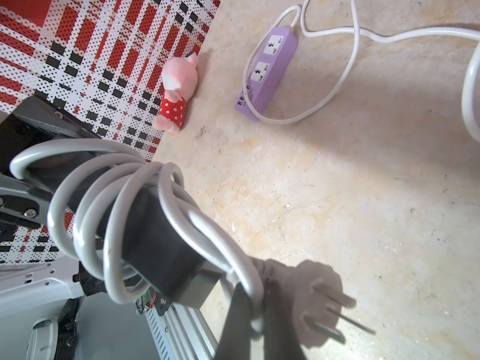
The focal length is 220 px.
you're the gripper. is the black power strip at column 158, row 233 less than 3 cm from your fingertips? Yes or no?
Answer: No.
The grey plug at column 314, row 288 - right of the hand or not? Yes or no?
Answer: Yes.
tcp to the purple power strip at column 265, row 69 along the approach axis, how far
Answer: That'd be 37.2 cm.
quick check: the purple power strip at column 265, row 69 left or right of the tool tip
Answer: Right.
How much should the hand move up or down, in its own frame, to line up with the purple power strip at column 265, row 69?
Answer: You'd move 7.3 cm up.
